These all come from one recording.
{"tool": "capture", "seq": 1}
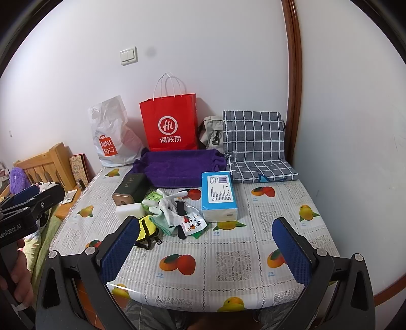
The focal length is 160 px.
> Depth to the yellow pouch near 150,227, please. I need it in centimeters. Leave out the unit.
36.9
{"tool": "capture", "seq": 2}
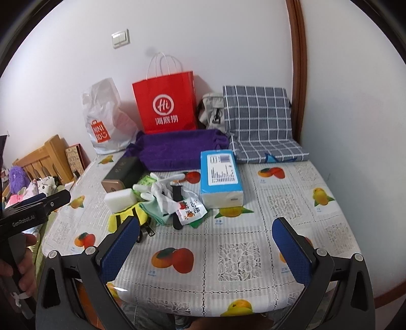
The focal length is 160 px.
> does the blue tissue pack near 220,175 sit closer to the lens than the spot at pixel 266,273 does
no
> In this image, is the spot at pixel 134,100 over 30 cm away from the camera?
yes
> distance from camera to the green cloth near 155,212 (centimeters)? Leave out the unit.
32.0
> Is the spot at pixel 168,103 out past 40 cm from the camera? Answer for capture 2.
yes
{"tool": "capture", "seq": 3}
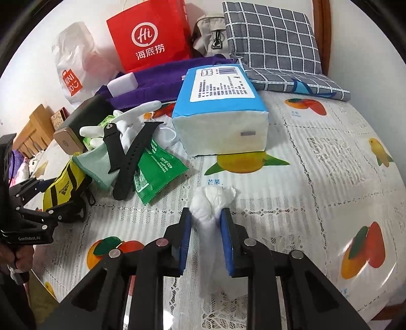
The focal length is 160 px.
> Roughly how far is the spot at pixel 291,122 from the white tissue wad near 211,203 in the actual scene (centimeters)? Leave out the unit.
16.6
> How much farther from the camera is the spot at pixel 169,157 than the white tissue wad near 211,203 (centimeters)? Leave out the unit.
4.3
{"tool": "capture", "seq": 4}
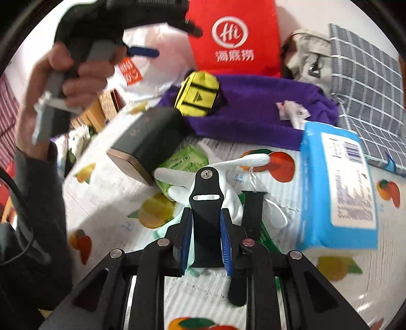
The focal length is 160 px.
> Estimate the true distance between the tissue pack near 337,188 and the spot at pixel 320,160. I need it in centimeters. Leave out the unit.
3.6
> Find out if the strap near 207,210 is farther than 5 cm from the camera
yes
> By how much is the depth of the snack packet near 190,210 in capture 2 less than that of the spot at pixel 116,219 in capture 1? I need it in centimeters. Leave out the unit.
8.9
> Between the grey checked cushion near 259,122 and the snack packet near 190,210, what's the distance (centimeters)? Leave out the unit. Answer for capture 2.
41.1
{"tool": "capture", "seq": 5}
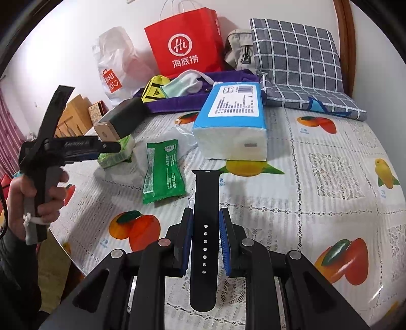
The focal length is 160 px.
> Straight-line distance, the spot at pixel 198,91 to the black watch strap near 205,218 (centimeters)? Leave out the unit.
40.0
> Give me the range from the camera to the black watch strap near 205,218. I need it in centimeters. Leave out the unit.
11.7
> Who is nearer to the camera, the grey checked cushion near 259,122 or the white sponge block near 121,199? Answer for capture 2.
white sponge block
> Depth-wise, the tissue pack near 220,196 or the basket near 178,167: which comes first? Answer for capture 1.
tissue pack
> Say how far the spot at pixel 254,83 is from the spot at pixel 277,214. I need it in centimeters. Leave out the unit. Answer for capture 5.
23.0
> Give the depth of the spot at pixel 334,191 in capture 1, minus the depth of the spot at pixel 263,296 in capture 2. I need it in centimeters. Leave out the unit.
25.9
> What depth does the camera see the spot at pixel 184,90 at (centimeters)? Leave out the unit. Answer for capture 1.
66.1
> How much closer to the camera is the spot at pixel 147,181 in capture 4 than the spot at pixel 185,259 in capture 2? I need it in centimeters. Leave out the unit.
3.7
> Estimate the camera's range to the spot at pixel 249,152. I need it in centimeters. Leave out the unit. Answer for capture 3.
16.8
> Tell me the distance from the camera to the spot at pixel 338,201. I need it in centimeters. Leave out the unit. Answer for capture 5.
13.2
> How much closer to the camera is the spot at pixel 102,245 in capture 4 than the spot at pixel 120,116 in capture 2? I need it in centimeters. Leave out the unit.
35.9
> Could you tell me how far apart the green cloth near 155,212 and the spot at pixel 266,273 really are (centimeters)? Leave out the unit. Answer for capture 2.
25.6
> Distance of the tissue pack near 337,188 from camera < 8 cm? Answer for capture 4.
no
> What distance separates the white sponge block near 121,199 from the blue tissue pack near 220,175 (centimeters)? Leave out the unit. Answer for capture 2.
24.8
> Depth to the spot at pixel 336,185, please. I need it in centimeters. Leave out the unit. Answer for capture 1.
43.9
